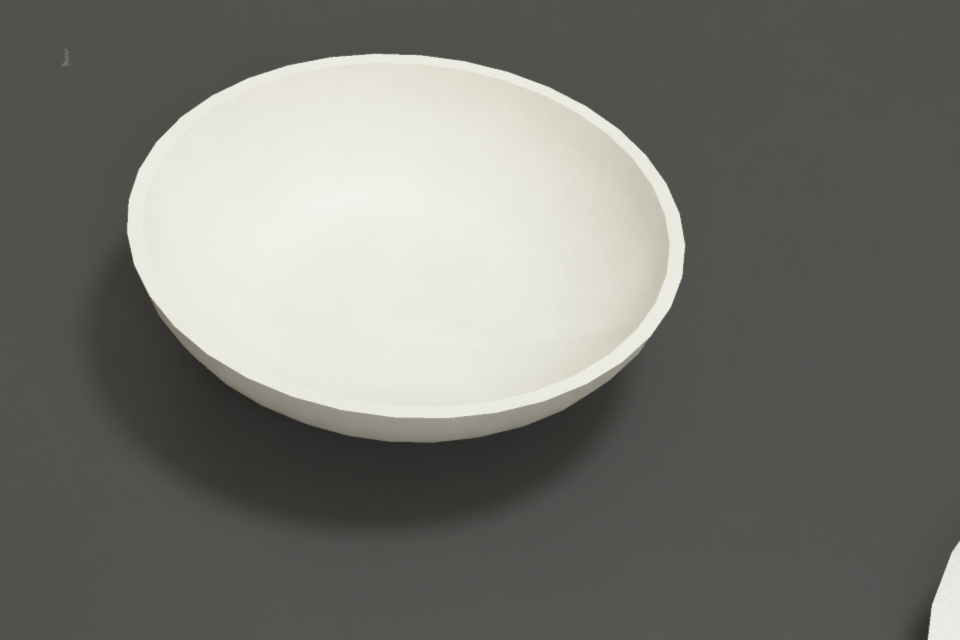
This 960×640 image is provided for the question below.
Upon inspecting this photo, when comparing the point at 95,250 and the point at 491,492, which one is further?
the point at 95,250

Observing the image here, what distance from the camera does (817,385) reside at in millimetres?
558

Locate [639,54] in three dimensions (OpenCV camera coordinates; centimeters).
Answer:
(3.7, -6.1, 63.6)

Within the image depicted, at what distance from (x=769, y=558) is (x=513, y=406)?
5.9cm

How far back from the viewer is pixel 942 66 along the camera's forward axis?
64.3 centimetres

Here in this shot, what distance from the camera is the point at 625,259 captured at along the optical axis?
55.9 cm

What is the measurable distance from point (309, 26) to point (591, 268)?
0.358 feet

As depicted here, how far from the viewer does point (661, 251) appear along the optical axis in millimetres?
548

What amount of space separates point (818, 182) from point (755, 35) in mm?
54

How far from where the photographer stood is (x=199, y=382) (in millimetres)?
544

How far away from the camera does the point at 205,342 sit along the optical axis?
513mm

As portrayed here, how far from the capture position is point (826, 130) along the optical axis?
621 mm

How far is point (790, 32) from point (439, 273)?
12.8 cm

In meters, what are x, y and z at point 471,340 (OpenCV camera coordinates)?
(-0.002, 0.004, 0.554)

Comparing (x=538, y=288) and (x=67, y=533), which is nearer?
(x=67, y=533)

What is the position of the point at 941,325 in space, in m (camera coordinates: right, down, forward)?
(0.096, 0.001, 0.575)

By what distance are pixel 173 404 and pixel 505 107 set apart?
9.9cm

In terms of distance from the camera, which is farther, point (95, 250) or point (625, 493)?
point (95, 250)

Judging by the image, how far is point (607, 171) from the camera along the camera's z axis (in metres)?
0.570

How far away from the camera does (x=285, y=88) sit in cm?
57.5

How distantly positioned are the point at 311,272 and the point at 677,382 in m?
0.078
